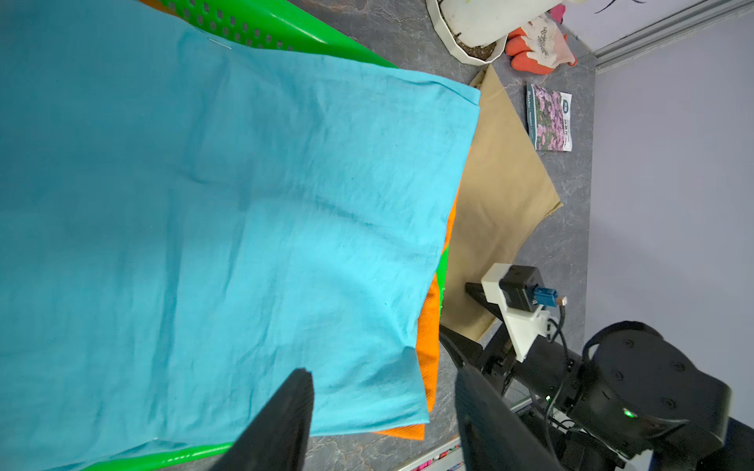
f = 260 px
**Question:** How far ahead of your fingertips is the green basket at 257,23, counting only the way the gripper faces (m)? Answer in JSON.
**Answer:** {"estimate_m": 0.15}

**Question:** how far to strafe and how far to raise or lower to aim at the green basket at 257,23
[m] Answer in JSON. Count right and up as positive.
**Answer:** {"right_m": -0.08, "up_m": 0.12}

